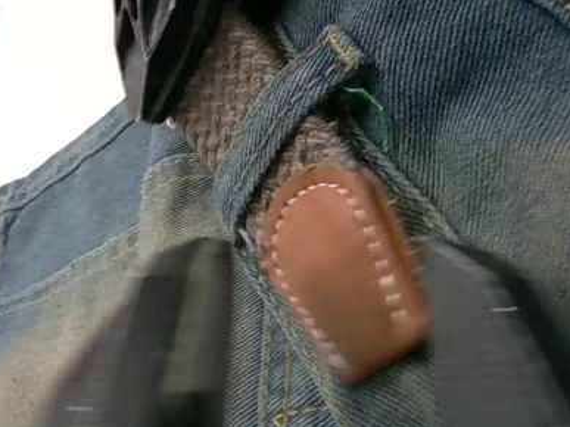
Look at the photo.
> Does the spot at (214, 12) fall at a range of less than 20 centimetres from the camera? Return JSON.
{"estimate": true}
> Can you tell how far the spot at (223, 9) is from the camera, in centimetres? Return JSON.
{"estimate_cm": 13.1}
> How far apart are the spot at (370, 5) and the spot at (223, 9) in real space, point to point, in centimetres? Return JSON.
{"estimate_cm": 3.4}
